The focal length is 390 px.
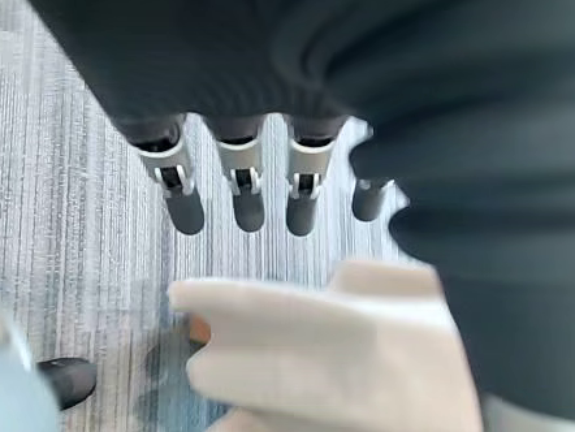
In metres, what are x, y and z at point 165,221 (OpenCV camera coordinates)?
(-0.179, 0.009, 0.567)

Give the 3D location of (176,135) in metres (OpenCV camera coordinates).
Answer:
(-0.035, -0.025, 0.125)

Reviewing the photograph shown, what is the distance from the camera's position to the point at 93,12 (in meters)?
0.069

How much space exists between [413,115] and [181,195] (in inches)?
4.29

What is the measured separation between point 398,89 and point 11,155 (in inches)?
22.14

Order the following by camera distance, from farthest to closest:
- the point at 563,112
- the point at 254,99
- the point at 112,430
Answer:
the point at 112,430, the point at 254,99, the point at 563,112

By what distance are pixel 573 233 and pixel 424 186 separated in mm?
20

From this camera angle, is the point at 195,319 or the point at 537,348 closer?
the point at 537,348

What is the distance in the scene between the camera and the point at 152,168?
13.7cm

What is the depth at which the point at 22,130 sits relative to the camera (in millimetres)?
497

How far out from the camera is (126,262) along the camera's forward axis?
529 millimetres

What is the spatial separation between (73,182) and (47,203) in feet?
0.139

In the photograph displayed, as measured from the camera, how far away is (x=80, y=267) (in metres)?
0.498

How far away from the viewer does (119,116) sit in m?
0.100

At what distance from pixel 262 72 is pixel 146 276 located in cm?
51.0

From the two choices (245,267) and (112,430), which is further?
(245,267)

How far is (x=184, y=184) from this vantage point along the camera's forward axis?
0.149 meters

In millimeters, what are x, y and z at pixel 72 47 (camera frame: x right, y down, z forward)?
(-42, -32, 77)

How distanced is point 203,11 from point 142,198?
0.524 meters

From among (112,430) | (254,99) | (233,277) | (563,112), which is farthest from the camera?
(233,277)

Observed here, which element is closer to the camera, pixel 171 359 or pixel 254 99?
pixel 254 99

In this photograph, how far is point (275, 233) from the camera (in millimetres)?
660

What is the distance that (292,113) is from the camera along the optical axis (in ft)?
0.328
